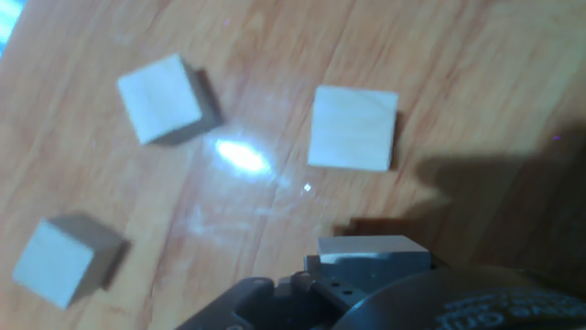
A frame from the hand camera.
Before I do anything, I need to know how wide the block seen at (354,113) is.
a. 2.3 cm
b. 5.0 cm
b
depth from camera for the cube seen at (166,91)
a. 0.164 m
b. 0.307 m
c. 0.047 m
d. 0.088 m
b
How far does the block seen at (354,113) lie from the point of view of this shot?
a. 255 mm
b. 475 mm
a
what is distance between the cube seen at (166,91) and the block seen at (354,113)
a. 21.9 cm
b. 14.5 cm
b
